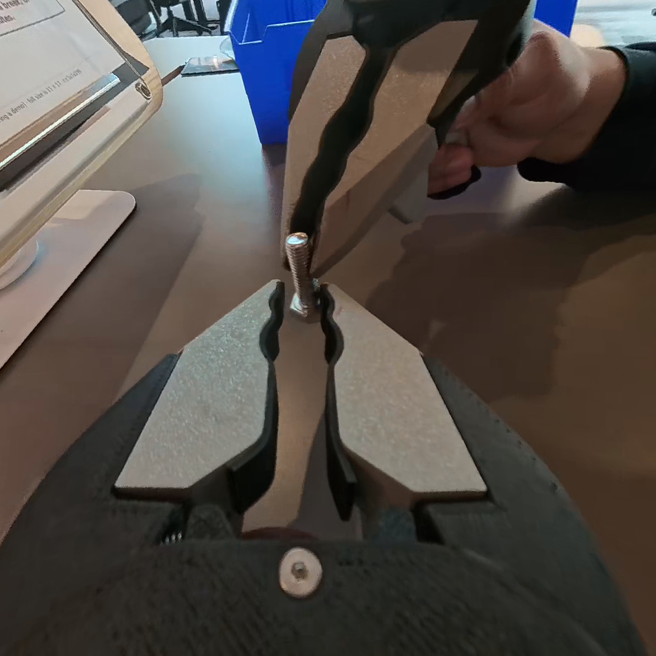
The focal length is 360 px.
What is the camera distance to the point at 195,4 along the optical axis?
3298 mm

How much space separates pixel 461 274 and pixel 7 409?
287 millimetres

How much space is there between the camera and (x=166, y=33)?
121.97 inches

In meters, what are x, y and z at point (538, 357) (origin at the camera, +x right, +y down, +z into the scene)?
(0.113, 0.016, 0.206)

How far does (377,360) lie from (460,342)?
13.4 centimetres

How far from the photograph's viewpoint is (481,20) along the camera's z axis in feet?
0.410

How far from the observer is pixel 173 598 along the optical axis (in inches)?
1.85

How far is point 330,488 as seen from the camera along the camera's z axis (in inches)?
6.25

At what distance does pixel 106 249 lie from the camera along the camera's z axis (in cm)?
28.1

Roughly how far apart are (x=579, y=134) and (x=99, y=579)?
0.940 ft

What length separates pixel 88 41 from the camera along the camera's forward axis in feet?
0.772

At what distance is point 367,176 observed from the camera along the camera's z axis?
0.128m

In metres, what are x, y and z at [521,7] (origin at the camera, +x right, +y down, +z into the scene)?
(0.062, -0.105, 0.120)

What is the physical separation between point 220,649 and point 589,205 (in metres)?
0.344

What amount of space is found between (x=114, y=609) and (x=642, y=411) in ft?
0.741

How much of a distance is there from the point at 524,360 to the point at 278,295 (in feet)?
0.496

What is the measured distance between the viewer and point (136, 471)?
65mm

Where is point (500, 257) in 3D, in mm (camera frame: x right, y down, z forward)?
(116, -49, 256)
